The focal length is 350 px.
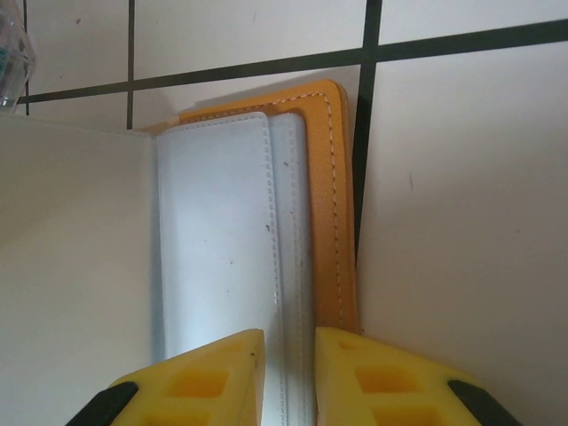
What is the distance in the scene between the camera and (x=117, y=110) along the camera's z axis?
14.5 centimetres

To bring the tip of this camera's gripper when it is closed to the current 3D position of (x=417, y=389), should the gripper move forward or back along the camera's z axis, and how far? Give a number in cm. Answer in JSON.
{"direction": "back", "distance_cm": 3.0}

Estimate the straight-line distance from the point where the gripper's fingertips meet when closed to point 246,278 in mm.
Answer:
22

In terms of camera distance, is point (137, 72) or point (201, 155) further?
point (137, 72)

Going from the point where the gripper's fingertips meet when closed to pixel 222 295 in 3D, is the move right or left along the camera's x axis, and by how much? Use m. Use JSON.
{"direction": "left", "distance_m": 0.020}

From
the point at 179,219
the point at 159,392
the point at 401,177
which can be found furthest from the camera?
the point at 179,219

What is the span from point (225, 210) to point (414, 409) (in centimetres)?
6.4

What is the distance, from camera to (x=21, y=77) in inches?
7.57

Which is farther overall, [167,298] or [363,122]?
[167,298]

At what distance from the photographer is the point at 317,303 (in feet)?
0.29

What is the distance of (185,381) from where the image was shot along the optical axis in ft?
0.23

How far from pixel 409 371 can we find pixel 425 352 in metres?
0.01

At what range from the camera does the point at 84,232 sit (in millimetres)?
94

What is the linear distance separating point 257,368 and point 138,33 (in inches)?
5.08

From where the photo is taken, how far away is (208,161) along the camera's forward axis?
9.9 centimetres

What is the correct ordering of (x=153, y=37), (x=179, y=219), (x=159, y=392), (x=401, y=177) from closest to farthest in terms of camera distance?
(x=159, y=392), (x=401, y=177), (x=179, y=219), (x=153, y=37)

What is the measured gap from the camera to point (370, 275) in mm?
87

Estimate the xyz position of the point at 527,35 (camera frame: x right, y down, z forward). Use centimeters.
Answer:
(4.7, -3.5, 6.6)

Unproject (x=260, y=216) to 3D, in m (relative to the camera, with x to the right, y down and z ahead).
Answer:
(-0.006, 0.000, 0.091)

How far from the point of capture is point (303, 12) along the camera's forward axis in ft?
0.30

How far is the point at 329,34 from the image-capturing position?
8.9 centimetres

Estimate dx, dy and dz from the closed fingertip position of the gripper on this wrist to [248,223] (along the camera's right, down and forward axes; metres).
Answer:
(-0.011, -0.033, 0.000)

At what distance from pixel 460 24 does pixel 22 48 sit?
0.21 metres

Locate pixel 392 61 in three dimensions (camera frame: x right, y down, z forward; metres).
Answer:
(0.025, -0.036, 0.081)

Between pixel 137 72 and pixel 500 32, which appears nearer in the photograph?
pixel 500 32

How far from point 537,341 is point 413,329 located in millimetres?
24

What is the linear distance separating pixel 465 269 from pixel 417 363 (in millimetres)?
23
